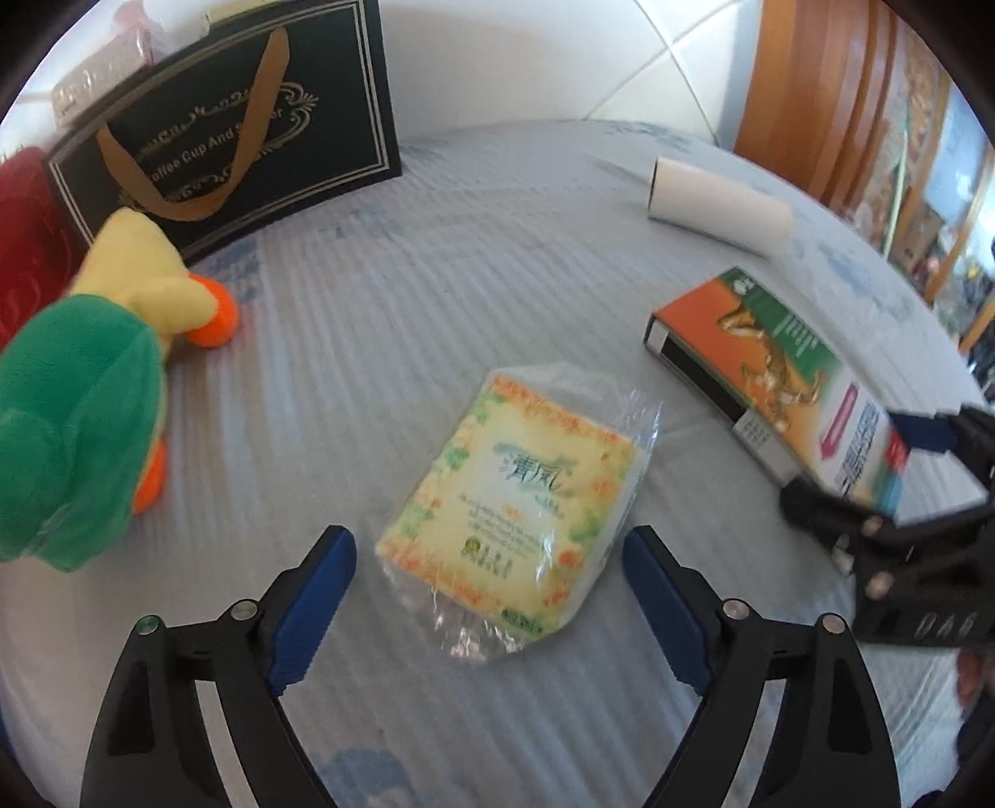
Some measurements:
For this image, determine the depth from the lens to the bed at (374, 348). 159 mm.
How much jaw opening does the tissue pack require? 61 mm.
